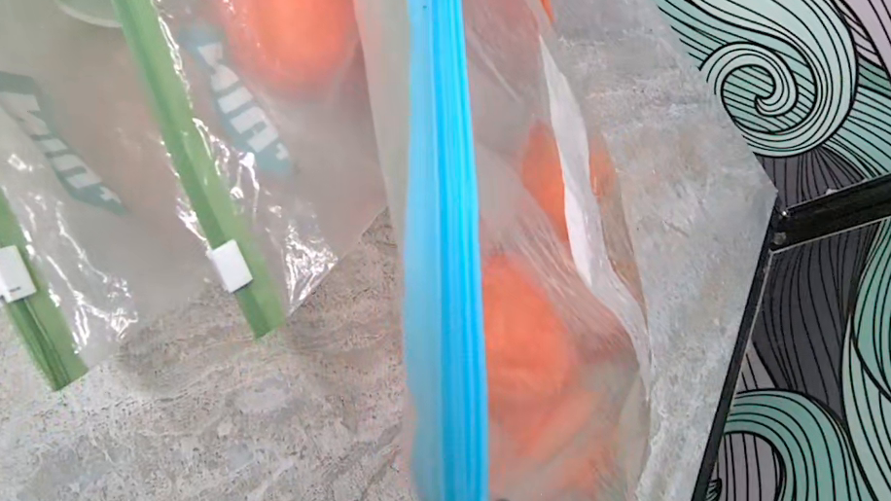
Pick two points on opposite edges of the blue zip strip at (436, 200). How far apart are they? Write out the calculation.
Physical size ≈ 1.1 cm
Endpoints: (405, 202), (478, 198)
Apparent size = √((478 − 405)² + (202 − 198)²) = 73 px
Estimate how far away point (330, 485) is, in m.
0.31
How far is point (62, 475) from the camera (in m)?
0.25
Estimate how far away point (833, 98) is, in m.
0.69
